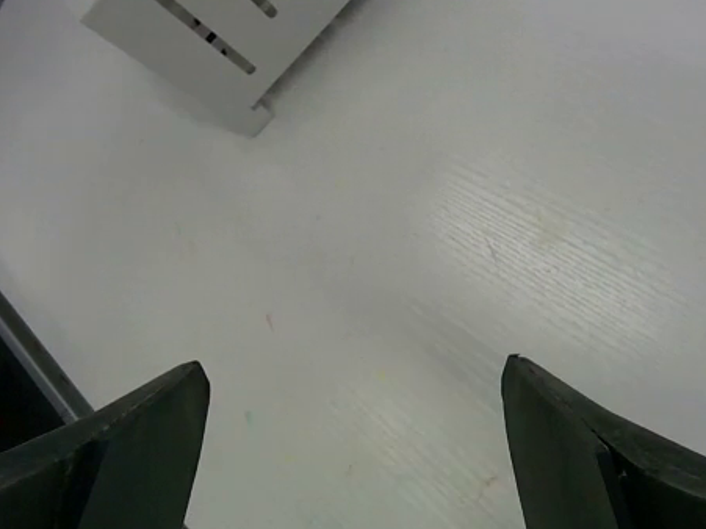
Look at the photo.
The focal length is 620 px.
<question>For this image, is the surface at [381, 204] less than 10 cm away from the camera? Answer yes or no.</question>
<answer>No.</answer>
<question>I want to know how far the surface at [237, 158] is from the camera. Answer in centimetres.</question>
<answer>Its depth is about 39.2 cm.</answer>
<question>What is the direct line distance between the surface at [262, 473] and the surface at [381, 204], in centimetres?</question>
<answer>Best guess: 15.8 cm.</answer>
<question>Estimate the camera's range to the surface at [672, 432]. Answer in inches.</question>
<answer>Close to 9.5 in.</answer>
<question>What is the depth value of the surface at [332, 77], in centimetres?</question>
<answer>Around 37.1 cm.</answer>
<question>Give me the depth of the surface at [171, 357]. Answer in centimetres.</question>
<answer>Approximately 37.9 cm.</answer>
